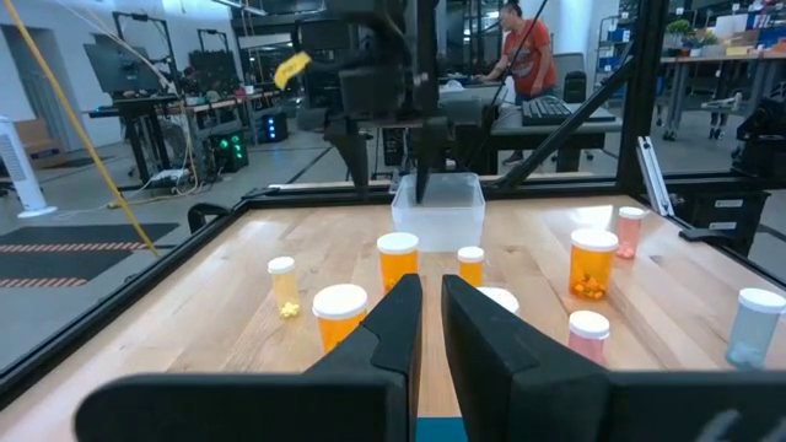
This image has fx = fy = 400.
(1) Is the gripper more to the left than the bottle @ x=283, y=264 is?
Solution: No.
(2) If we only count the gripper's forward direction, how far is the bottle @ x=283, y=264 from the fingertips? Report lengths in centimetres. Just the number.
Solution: 27.1
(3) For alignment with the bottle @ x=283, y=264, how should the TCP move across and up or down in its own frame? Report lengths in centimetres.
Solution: 12.6 left, then 12.0 down
